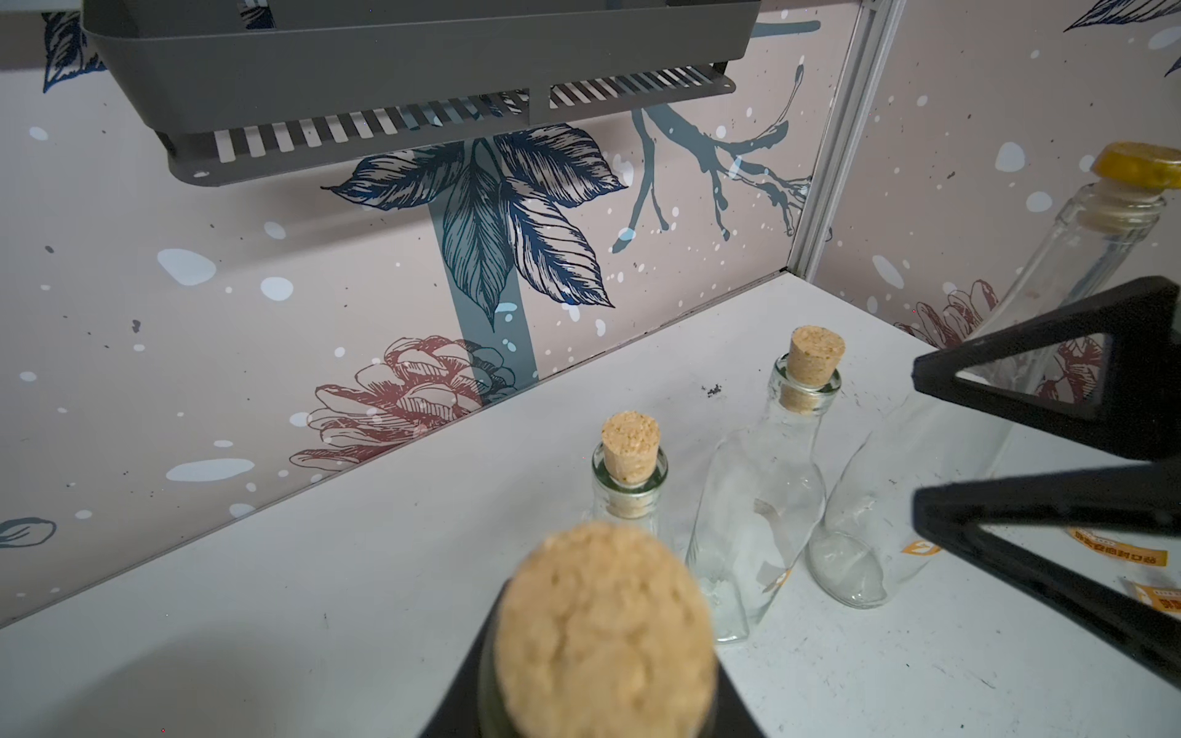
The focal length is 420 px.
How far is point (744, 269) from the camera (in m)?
0.759
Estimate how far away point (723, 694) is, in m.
0.064
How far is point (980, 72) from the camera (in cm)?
51.6
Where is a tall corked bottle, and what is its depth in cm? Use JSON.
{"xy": [760, 511], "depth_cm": 22.7}
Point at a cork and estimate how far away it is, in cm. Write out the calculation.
Position in the image: (629, 432)
Opposite edges: (603, 448), (658, 448)
Apparent size = 658 − 603 = 55 px
Actual size ≈ 1.9 cm
Depth = focal length × actual size ÷ apparent size = 420 × 1.9 ÷ 55 = 14.5 cm
